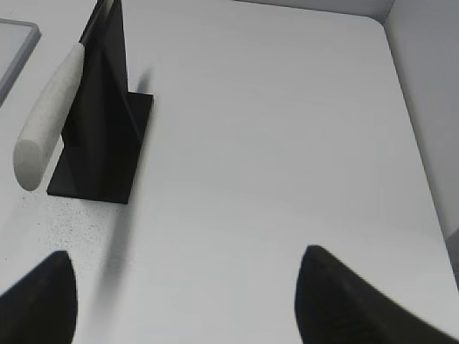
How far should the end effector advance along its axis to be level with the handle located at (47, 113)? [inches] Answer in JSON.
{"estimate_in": 6.8}
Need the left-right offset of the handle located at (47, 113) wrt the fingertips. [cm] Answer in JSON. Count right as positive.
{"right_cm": -8.7}
